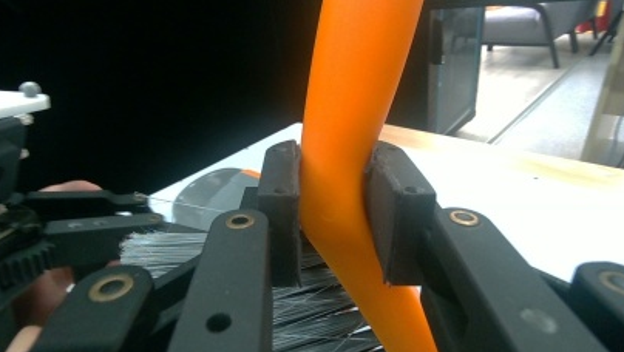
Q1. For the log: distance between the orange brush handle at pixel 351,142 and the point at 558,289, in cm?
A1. My estimate is 5.3 cm.

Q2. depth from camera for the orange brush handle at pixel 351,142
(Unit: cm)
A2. Looks like 8.7 cm.

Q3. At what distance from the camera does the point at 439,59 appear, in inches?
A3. Roughly 57.3 in from the viewpoint.

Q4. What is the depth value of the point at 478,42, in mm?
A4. Around 1787 mm.

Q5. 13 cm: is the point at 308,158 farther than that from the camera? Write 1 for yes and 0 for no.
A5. 0

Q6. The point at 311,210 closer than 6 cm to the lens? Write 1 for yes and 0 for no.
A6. 0

